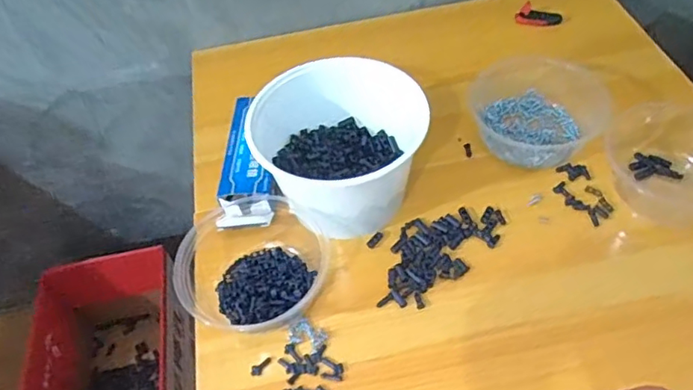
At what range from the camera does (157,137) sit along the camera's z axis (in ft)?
3.01

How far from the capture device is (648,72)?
65.6 centimetres

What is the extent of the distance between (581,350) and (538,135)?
24.1 centimetres

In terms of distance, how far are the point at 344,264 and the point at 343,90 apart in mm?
182

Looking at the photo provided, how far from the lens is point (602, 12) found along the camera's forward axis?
2.350 ft

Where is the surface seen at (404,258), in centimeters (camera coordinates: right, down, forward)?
(5.5, 6.1, 53.7)

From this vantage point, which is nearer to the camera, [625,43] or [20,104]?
[625,43]

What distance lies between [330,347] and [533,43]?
483 mm

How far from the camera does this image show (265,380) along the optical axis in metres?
0.48

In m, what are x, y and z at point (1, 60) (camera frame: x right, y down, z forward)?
(-0.467, -0.182, 0.758)

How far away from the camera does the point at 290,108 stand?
576mm

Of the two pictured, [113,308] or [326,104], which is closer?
[326,104]

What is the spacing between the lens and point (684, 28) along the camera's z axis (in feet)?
3.06

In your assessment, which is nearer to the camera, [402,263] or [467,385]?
[467,385]

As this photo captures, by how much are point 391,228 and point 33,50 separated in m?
0.55

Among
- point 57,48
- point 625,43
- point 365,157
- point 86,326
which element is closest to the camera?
point 365,157

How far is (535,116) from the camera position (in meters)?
0.63

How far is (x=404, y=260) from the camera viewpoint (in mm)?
536

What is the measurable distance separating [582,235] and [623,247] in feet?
0.12

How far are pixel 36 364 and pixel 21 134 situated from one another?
35.5 centimetres

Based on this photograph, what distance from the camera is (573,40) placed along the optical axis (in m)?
0.72

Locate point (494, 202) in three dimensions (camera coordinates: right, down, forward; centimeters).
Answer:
(15.0, 0.7, 56.9)

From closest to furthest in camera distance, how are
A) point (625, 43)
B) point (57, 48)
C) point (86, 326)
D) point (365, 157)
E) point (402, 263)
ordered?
point (402, 263) < point (365, 157) < point (625, 43) < point (57, 48) < point (86, 326)
